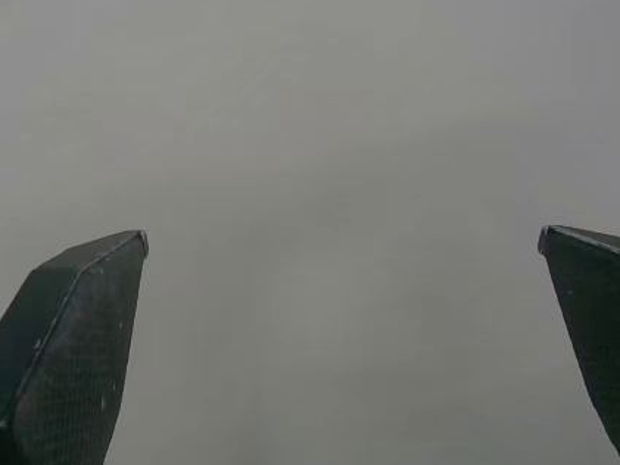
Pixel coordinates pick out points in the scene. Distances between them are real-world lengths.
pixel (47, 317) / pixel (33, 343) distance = 4mm.
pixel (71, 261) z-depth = 77mm.
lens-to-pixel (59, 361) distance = 64mm.
